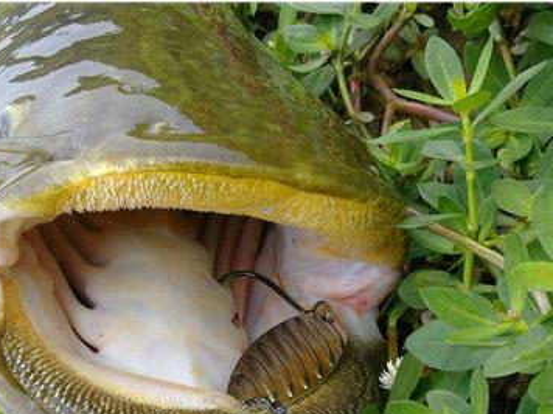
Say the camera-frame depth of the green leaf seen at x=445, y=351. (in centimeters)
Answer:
60.6 cm or so.
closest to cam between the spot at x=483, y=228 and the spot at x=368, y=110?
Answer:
It's the spot at x=483, y=228.
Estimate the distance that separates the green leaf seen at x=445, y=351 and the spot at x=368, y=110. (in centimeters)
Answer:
Estimated: 19.8 cm.
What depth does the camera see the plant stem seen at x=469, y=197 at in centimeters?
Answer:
61.3 cm or so.
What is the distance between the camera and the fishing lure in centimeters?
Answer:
Its depth is about 62.5 cm.
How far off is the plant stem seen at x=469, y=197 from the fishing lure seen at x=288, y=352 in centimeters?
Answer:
Best guess: 9.7 cm.
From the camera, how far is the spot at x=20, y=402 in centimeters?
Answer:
The spot at x=20, y=402 sits about 59.0 cm away.
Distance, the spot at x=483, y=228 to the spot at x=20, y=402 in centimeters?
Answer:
I get 19.8 cm.
